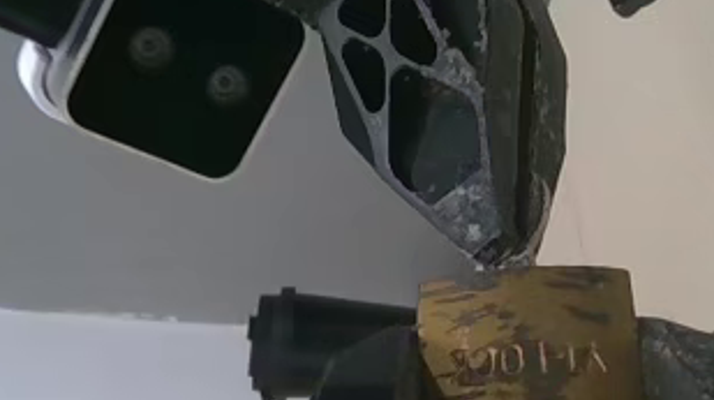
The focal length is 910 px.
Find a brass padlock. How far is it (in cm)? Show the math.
Position in the image: (530, 347)
Opposite edges: (440, 389), (638, 379)
Size in pixels = √((638 - 440)² + (389 - 379)²) = 198 px
Physical size ≈ 2.0 cm
Distance = focal length · physical size / size in pixels = 910 · 2.0 / 198 = 9.2 cm
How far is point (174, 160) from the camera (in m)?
0.186
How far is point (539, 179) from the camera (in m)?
0.111
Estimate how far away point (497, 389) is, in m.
0.092
